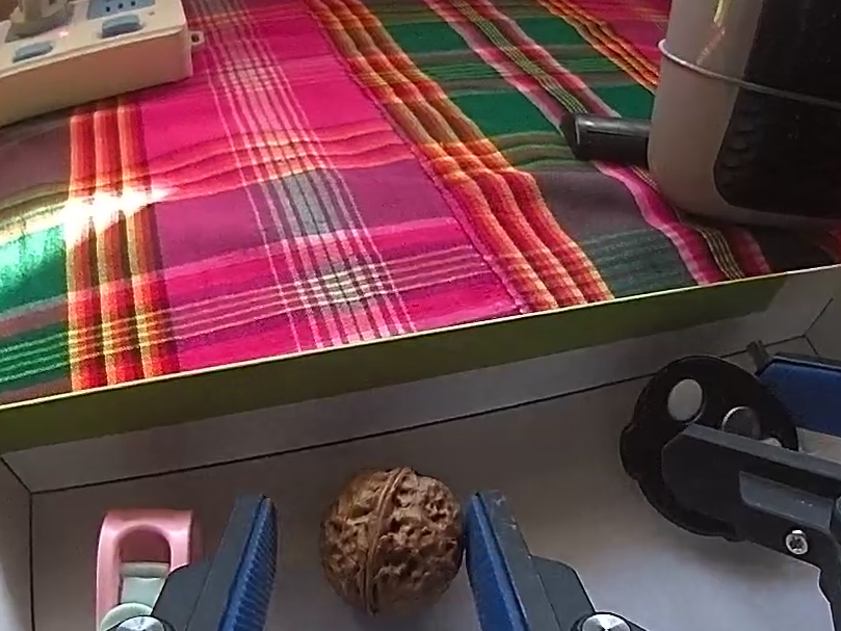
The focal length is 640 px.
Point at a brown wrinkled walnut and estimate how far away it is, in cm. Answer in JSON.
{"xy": [394, 523], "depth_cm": 11.5}
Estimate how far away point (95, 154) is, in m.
0.225
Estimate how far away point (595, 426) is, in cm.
15.6
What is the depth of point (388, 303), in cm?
18.2
